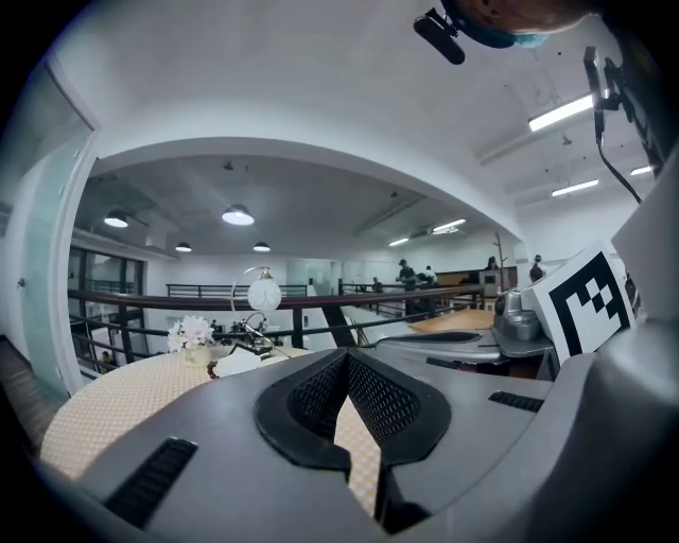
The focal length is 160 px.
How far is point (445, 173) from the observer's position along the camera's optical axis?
1.712m

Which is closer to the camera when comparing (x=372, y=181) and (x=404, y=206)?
(x=372, y=181)

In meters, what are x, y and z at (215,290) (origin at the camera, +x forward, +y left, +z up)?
(4.448, 4.228, -0.613)

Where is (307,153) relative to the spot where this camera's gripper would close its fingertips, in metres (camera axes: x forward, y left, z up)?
(1.018, 0.315, 1.024)

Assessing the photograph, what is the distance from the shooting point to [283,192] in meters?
3.169

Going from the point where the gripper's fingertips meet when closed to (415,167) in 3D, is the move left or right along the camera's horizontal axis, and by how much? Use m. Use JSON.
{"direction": "right", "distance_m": 0.753}

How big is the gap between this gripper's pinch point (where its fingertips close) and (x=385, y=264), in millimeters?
6206

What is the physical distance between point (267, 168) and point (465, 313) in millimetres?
3542

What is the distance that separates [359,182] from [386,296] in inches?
108.75

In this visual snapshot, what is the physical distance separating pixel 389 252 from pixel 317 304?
5487mm

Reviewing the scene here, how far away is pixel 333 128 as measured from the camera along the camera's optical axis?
3.727 feet

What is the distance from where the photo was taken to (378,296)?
47.52 inches

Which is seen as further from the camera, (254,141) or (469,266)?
(469,266)

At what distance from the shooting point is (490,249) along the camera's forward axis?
13.364ft

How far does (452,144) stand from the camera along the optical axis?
195.3cm

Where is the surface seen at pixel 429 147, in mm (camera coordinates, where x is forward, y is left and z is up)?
(1643, -1095, 1607)

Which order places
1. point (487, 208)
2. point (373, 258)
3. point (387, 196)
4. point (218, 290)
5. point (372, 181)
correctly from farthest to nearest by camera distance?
point (373, 258) → point (218, 290) → point (387, 196) → point (372, 181) → point (487, 208)

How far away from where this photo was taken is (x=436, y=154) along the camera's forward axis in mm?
1694

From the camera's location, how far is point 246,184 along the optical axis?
8.770 feet

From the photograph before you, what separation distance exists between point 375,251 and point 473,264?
3514 millimetres

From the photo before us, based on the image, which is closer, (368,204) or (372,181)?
(372,181)

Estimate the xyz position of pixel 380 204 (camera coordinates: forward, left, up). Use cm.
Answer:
(394.0, -92.4, 174.9)

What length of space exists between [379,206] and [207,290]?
5.906 meters

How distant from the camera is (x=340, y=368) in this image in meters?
0.091

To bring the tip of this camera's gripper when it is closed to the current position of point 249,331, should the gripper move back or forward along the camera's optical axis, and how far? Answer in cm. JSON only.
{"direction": "forward", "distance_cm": 43.7}

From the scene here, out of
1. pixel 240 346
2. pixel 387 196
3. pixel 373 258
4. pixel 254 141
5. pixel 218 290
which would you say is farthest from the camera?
pixel 373 258

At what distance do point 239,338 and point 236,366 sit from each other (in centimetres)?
66.5
